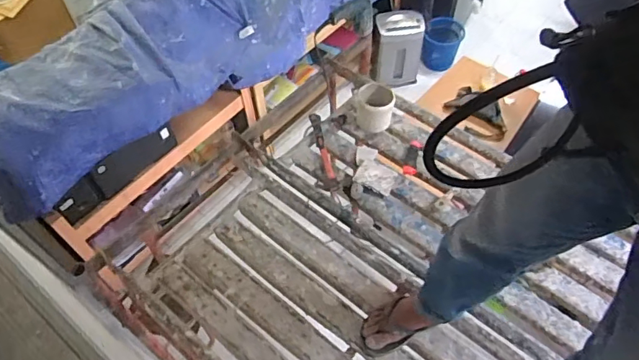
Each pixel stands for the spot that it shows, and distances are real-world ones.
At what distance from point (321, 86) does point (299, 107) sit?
0.12 metres

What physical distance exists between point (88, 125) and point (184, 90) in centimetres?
50.2

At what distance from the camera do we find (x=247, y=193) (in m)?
1.38

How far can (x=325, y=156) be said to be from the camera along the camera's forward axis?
1.45 m

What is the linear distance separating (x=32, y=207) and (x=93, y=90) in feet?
1.91

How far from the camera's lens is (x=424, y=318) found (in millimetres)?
1143

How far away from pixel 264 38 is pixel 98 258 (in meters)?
1.88

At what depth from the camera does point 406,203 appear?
4.400ft

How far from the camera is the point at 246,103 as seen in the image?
9.278ft

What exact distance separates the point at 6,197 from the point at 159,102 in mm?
768

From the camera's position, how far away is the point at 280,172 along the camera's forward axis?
1411 millimetres

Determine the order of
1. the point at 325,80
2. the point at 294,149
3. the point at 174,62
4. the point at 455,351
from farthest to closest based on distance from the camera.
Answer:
the point at 174,62, the point at 325,80, the point at 294,149, the point at 455,351

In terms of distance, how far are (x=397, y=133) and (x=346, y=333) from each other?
628 millimetres

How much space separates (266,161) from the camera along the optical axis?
143.5 centimetres

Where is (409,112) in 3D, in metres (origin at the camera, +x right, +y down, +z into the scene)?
(0.280, -0.211, 1.528)

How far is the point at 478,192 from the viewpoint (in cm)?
132.7

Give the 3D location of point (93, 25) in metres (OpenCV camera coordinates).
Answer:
(-1.100, -0.755, 2.398)

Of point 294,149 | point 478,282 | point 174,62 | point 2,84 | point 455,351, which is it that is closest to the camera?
point 478,282

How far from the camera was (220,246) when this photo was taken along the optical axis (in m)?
1.28

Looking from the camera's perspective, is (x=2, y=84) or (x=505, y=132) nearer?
(x=2, y=84)

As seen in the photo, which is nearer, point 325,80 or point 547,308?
point 547,308

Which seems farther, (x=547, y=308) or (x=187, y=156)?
(x=187, y=156)

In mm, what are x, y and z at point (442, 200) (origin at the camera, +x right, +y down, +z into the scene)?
(332, 55, 1331)
